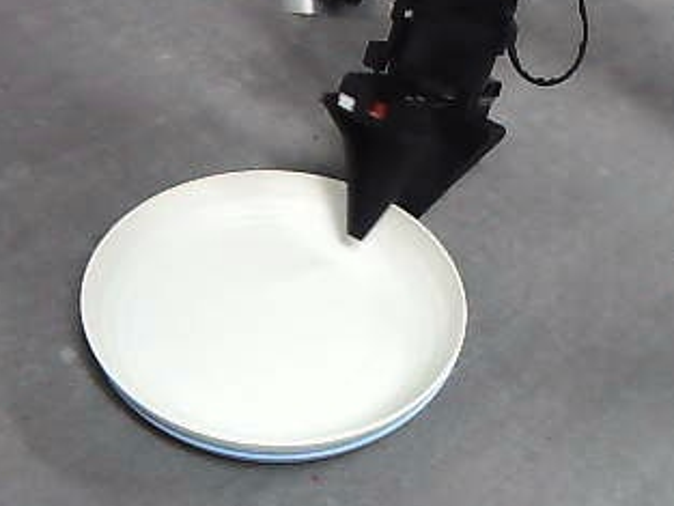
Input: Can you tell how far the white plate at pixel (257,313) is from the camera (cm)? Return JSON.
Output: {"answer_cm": 55.1}
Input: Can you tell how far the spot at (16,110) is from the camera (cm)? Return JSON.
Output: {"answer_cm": 65.6}
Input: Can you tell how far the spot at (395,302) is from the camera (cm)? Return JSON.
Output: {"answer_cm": 55.4}
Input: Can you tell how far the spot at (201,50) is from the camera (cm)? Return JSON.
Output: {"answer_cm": 71.2}
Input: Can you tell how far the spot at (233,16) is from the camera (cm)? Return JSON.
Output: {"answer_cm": 74.2}
